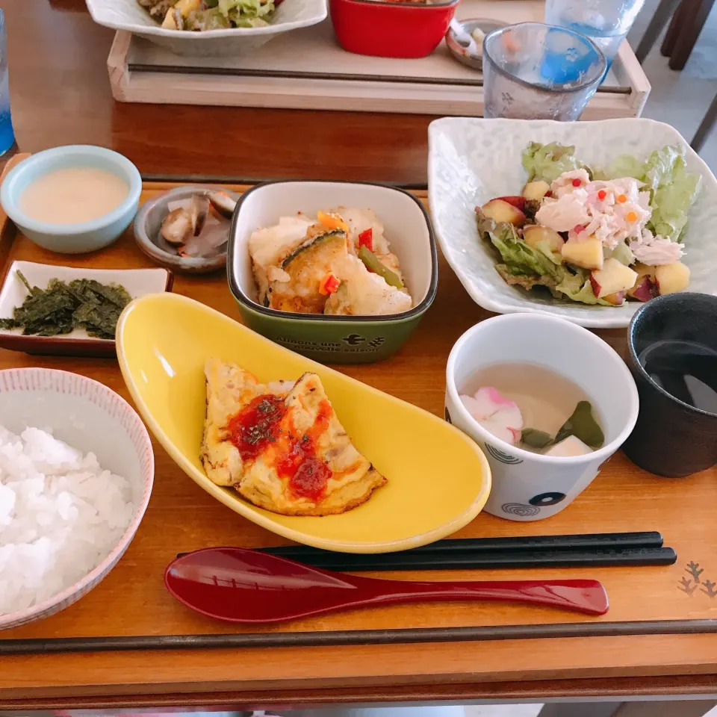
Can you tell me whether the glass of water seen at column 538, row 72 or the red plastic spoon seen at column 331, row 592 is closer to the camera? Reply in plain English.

In the depth comparison of the glass of water seen at column 538, row 72 and the red plastic spoon seen at column 331, row 592, the closer one is the red plastic spoon.

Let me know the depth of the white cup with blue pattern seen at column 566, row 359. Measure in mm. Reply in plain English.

Seen from the camera, the white cup with blue pattern seen at column 566, row 359 lies at a depth of 475 mm.

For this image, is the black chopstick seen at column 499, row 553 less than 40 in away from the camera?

yes

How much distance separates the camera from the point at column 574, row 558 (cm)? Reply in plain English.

From where the picture was taken, the point at column 574, row 558 is about 44.2 cm away.

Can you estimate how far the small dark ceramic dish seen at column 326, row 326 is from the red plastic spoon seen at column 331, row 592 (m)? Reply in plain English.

The straight-line distance between the red plastic spoon seen at column 331, row 592 and the small dark ceramic dish seen at column 326, row 326 is 0.128 m.

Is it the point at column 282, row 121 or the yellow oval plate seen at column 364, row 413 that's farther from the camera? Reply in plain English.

Of the point at column 282, row 121 and the yellow oval plate seen at column 364, row 413, the more remote from the camera is the point at column 282, row 121.

